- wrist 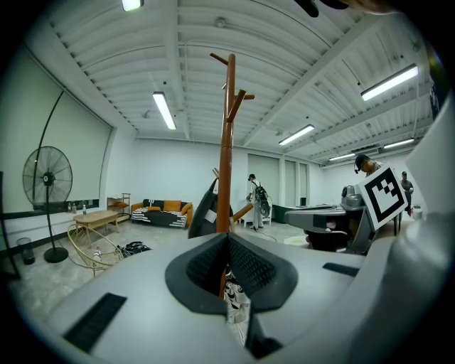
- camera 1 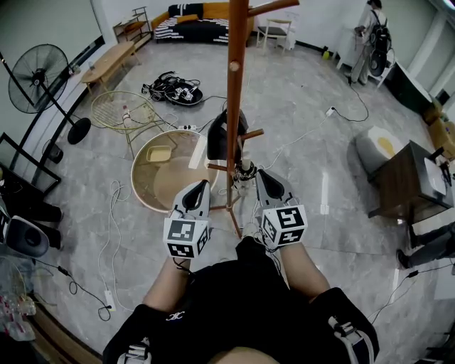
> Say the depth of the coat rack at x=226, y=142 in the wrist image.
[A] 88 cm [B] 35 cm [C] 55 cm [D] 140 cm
B
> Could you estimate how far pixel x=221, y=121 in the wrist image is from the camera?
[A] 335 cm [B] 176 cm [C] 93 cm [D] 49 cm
A
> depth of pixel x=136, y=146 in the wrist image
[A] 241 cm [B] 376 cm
B
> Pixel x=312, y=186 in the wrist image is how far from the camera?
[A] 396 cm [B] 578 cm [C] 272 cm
B
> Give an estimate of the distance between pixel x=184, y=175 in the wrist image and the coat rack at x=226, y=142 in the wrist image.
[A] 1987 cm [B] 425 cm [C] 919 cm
B
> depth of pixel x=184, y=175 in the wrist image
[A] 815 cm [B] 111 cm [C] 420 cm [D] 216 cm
C
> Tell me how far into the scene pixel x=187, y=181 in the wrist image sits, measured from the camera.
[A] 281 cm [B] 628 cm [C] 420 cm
C
